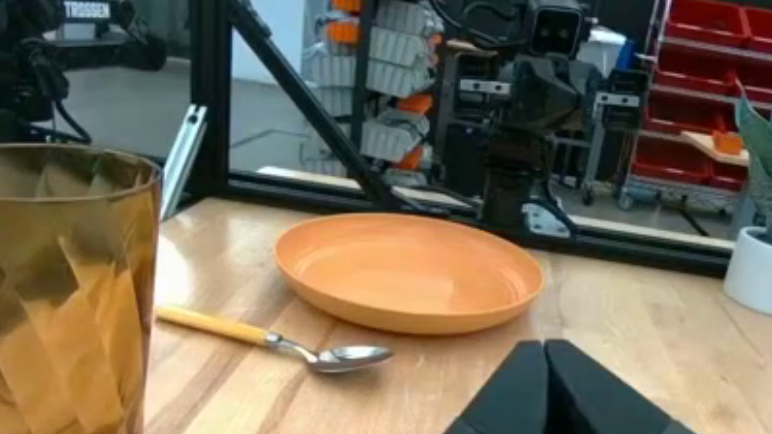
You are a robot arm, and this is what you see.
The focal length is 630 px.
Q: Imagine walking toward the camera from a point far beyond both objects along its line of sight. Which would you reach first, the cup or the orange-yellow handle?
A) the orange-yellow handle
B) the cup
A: A)
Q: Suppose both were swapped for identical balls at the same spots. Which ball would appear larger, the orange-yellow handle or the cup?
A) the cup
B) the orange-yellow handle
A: A)
